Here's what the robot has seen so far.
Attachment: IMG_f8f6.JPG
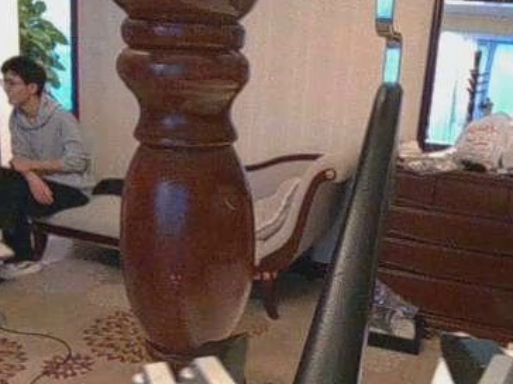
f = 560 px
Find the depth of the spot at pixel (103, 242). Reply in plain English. The spot at pixel (103, 242) has a depth from the camera of 3.30 m.
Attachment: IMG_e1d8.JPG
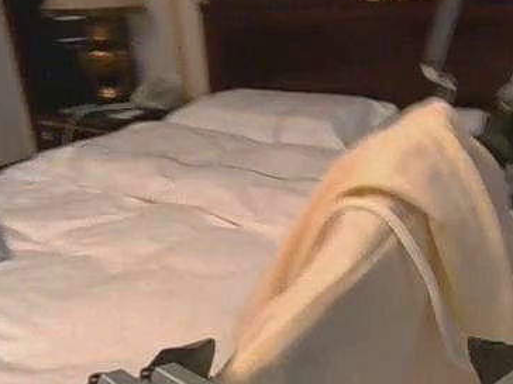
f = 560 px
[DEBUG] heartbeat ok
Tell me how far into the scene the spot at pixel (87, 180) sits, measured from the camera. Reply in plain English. Measured from the camera, the spot at pixel (87, 180) is 1.61 m away.
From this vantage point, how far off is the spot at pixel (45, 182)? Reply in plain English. The spot at pixel (45, 182) is at a depth of 1.71 m.
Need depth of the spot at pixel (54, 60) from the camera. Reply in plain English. The spot at pixel (54, 60) lies at roughly 3.70 m from the camera.
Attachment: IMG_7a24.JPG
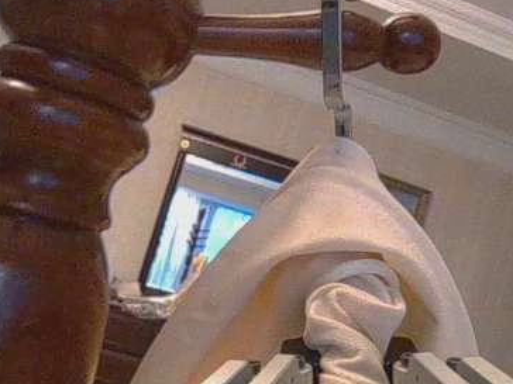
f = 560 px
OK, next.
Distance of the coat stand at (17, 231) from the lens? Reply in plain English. Measured from the camera, the coat stand at (17, 231) is 0.23 m away.
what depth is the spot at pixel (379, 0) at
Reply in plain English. Measured from the camera, the spot at pixel (379, 0) is 2.47 m away.
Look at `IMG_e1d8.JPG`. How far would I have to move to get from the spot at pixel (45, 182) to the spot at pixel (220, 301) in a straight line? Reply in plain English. Going straight from the spot at pixel (45, 182) to the spot at pixel (220, 301) covers 0.97 m.
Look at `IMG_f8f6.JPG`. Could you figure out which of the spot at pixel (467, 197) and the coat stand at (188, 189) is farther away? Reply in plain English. Depth comparison of the spot at pixel (467, 197) and the coat stand at (188, 189): the farther is the spot at pixel (467, 197).
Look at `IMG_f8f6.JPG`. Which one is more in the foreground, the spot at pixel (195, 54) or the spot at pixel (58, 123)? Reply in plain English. Out of the spot at pixel (195, 54) and the spot at pixel (58, 123), closest to the camera is the spot at pixel (195, 54).
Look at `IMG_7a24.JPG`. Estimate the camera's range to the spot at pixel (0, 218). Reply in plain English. The camera is separated from the spot at pixel (0, 218) by 0.24 m.
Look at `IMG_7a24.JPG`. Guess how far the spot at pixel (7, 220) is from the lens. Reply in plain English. The distance between the lens and the spot at pixel (7, 220) is 0.24 m.
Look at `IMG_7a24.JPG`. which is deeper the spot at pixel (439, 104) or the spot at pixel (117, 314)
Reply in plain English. Ranking the spot at pixel (439, 104) and the spot at pixel (117, 314) by depth, the farther comes out as the spot at pixel (439, 104).
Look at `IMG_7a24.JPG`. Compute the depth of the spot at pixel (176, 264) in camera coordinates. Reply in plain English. In camera coordinates, the spot at pixel (176, 264) has a depth of 3.23 m.
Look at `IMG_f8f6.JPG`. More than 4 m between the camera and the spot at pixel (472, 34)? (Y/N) N
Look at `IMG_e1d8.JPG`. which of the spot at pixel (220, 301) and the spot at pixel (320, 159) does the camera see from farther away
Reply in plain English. Checking the spot at pixel (220, 301) against the spot at pixel (320, 159), the farther from the camera turns out to be the spot at pixel (320, 159).
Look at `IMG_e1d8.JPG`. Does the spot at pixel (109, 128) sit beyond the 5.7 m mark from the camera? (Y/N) N
